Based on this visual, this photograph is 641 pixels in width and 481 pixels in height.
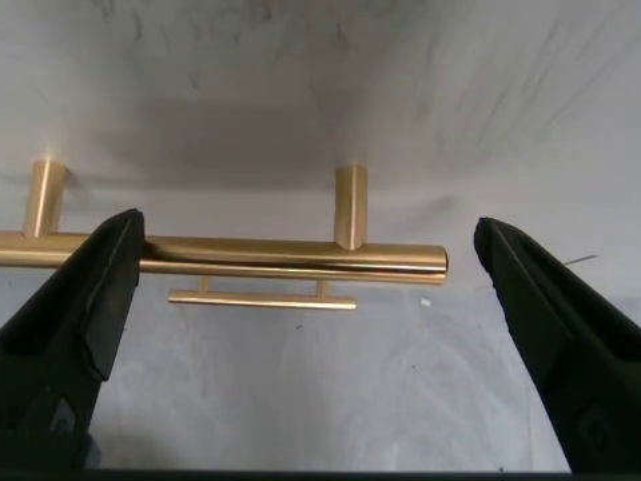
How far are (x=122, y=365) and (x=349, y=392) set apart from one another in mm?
290

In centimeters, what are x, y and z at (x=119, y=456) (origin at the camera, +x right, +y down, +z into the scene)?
(-24.8, 26.7, 51.4)

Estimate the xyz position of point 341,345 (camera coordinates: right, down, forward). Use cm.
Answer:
(2.4, 13.1, 54.7)

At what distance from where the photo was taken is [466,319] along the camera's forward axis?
55.4 cm

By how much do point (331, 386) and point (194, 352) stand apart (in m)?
0.18

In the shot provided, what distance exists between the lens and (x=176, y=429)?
52.3cm

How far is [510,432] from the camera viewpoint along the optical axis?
1.728ft

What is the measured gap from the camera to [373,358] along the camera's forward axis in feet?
1.78

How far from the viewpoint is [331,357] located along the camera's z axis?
0.54m

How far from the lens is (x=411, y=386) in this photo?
537 millimetres

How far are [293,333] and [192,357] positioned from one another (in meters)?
0.13

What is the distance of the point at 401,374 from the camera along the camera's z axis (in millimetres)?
540

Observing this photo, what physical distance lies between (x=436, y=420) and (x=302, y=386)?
0.534ft

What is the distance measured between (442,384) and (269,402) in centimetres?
21.2

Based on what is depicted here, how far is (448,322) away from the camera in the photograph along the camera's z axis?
55.3 centimetres

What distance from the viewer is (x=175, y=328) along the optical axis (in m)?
0.55

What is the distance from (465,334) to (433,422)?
0.368ft

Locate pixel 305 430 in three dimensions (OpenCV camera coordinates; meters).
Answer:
(-0.020, 0.231, 0.525)
